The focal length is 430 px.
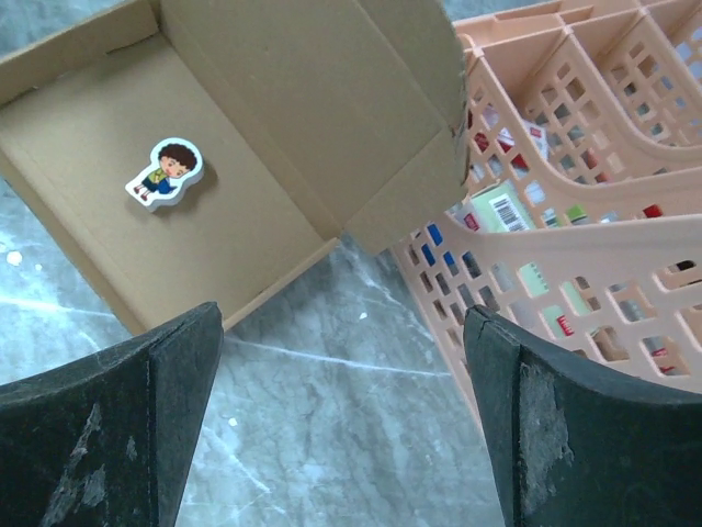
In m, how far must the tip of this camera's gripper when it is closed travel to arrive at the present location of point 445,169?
0.08

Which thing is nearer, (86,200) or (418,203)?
(418,203)

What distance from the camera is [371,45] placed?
17.7 cm

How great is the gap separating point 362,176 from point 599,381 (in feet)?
0.57

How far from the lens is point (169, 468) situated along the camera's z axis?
107mm

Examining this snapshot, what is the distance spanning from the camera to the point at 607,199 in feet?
0.76

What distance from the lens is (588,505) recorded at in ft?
0.24

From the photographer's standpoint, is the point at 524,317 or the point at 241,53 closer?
the point at 524,317

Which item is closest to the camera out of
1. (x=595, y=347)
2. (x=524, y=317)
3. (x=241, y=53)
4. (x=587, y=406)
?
(x=587, y=406)

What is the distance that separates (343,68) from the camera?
19.6cm

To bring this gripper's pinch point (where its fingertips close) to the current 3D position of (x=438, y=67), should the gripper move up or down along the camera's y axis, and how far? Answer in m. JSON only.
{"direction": "up", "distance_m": 0.088}

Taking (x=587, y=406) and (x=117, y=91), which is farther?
(x=117, y=91)

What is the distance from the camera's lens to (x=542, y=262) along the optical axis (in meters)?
0.18

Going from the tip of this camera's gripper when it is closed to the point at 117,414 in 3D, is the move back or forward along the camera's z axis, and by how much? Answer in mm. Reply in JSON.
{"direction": "back", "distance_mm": 64}

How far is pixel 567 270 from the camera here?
0.17m

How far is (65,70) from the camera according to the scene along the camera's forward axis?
0.900 ft

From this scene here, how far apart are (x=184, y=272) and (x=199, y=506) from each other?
140 millimetres

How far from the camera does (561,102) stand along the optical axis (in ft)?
1.09

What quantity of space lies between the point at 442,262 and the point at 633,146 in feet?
0.53

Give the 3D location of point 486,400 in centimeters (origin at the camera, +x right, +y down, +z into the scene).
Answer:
(3.6, 4.0, 12.2)

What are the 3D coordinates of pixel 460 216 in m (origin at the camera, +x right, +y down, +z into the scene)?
(0.069, -0.030, 0.296)

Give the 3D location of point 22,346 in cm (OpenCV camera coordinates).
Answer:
(-20.1, 5.1, 25.5)

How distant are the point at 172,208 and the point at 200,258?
0.04 m

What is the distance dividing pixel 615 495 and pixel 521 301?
14.2 centimetres

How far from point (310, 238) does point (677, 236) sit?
0.718 feet

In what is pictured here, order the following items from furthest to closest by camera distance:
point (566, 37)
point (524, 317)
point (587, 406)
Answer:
1. point (566, 37)
2. point (524, 317)
3. point (587, 406)

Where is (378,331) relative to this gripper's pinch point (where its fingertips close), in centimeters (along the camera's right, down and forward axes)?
(1.7, 3.2, 15.3)
